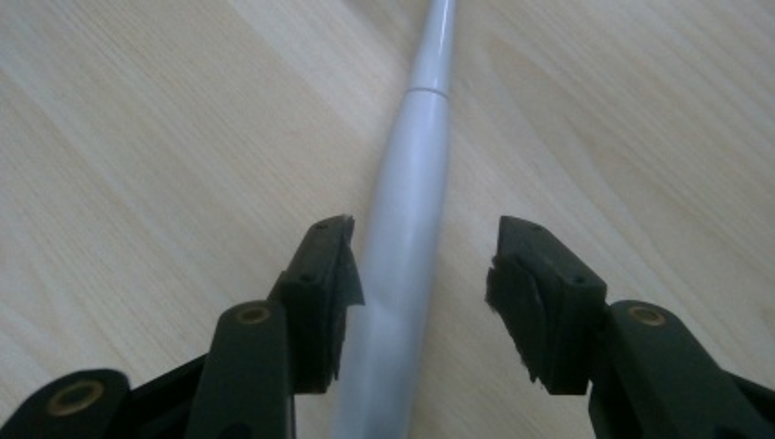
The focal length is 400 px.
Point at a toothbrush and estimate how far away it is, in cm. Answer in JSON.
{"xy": [382, 342], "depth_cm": 11.8}
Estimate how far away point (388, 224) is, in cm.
13.3
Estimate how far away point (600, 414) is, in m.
0.067
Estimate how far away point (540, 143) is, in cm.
15.6
